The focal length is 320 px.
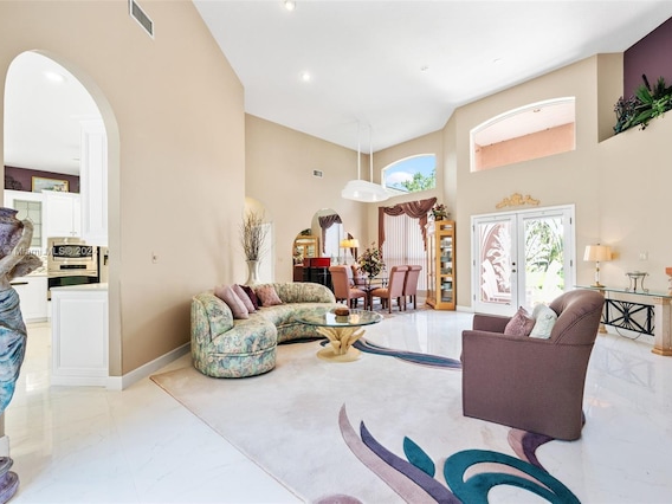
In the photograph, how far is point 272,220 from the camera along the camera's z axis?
751 centimetres

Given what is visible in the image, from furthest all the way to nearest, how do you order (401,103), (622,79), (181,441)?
(401,103) → (622,79) → (181,441)

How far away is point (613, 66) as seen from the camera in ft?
17.7

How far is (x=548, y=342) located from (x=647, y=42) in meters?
5.59

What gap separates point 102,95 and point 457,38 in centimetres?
478

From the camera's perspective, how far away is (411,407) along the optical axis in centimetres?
267

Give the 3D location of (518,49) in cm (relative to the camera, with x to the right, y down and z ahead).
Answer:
(287, -320, 519)

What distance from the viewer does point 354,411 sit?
8.54 ft

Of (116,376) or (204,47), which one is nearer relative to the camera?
(116,376)

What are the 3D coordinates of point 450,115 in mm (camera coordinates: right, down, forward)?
(2628, -3171, 7586)

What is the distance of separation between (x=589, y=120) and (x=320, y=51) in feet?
15.0

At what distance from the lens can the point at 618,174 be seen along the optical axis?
16.8ft

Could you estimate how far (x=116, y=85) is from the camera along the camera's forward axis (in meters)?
2.95

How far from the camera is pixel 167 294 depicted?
12.2 ft

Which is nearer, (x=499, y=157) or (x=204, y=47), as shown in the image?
(x=204, y=47)

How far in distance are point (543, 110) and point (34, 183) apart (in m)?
10.6

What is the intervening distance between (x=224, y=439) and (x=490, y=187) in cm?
652

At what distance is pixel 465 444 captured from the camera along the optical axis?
2.16 meters

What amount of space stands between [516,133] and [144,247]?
7.33 metres

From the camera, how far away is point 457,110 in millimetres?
7216

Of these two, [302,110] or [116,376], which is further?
[302,110]

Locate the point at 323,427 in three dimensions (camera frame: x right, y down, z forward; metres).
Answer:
(-0.10, 1.27, 2.33)

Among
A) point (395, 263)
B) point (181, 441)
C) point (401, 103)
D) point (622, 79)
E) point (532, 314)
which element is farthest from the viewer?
point (395, 263)
